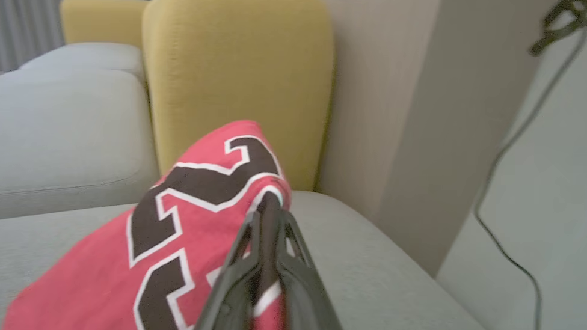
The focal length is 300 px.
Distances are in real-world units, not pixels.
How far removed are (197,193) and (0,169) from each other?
565 mm

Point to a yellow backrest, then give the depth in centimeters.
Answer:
(240,62), 45.7 centimeters

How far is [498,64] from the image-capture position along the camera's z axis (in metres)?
0.456

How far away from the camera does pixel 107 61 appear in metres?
1.480

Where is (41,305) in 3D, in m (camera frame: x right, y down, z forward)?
(-0.121, 0.067, 0.124)

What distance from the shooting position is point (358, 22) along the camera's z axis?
51.4 centimetres

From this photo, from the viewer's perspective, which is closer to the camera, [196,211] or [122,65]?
[196,211]

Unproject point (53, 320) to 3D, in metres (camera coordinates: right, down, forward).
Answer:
(-0.106, 0.068, 0.114)

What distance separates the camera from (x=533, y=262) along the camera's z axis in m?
0.517

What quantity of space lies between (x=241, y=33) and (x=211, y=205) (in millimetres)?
401

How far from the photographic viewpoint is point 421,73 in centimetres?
41.2

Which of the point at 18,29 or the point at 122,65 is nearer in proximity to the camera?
the point at 122,65

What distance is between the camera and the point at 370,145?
50.0cm

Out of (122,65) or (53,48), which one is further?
(53,48)

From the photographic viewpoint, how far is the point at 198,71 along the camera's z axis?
1.456 ft

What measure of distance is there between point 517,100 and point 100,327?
2.030 feet

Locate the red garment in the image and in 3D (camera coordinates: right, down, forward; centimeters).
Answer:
[78, 308], at (-9.0, 6.0, 11.1)

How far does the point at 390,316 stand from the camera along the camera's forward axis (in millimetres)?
269

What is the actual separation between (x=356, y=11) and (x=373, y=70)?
0.365 ft
